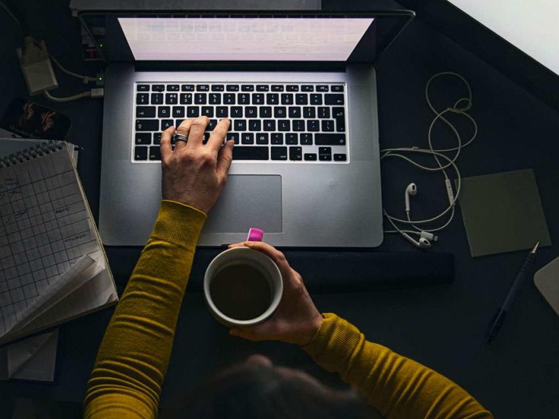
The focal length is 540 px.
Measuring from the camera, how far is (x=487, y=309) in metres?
0.81

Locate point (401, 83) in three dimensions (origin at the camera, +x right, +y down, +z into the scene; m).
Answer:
(0.19, -0.20, 0.87)

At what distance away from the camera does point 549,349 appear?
0.80 metres

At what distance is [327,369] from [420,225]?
256 millimetres

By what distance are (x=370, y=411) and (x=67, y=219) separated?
460 millimetres

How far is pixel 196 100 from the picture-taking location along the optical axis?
2.65 ft

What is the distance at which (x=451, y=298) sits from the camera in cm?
81

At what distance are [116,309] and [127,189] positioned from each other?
176mm

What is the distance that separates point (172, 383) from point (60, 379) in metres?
0.16

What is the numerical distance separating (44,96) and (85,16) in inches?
9.0

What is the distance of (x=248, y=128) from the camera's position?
81 cm

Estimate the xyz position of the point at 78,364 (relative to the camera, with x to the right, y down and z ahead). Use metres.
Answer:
(-0.28, 0.22, 0.74)

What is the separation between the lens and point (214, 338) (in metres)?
0.77

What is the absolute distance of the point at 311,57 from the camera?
32.0 inches

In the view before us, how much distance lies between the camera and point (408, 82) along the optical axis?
866 millimetres

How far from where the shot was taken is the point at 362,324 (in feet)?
2.59

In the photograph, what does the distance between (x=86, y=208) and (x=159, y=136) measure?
16cm

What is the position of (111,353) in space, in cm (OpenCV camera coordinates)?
(-22, 19, 70)
